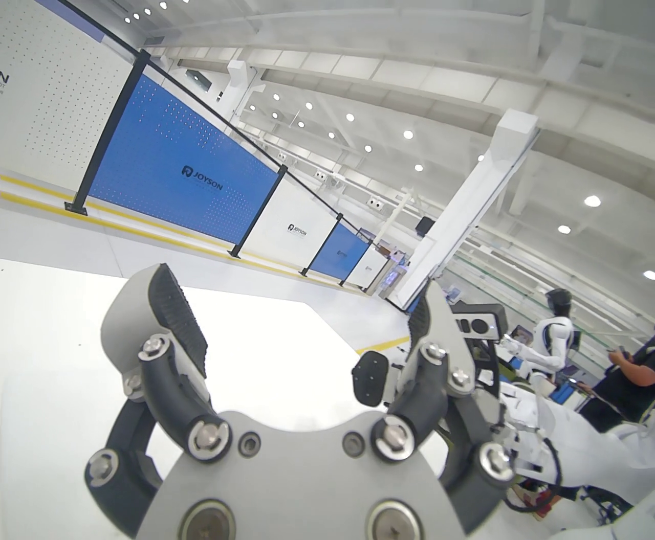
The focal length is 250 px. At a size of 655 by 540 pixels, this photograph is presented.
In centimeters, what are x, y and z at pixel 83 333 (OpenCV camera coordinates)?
(-29.3, 7.8, 29.9)

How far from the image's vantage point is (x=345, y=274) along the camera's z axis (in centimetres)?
489.6

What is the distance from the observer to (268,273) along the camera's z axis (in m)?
2.895

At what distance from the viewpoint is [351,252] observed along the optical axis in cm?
456.1

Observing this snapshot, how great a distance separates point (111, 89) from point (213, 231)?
132.6 centimetres

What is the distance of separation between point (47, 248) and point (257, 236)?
1.916 m

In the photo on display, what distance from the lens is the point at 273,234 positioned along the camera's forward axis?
306.9cm

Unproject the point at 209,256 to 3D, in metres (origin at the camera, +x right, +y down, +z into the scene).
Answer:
(-0.944, -0.154, 2.281)

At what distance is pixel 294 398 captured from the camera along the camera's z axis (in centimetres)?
44.3

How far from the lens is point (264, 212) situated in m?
2.779

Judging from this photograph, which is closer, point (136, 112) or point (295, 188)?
point (136, 112)

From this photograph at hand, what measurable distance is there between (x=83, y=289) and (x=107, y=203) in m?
1.895

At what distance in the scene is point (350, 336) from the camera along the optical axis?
271.3 centimetres

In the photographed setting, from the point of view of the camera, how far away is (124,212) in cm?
186.2

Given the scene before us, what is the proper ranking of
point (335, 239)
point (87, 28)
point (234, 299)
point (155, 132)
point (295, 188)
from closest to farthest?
point (234, 299) → point (87, 28) → point (155, 132) → point (295, 188) → point (335, 239)

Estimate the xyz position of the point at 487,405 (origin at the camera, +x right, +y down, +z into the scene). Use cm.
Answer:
(19.1, 14.1, 25.0)

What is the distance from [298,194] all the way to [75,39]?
215.5 centimetres

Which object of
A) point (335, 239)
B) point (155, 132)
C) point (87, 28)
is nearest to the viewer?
point (87, 28)

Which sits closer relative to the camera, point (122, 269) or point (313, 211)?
point (122, 269)

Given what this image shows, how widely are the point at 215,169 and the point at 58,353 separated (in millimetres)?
2188

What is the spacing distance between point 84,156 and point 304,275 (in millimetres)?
2813

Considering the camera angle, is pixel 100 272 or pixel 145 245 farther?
pixel 145 245

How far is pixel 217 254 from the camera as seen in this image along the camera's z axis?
8.042 ft
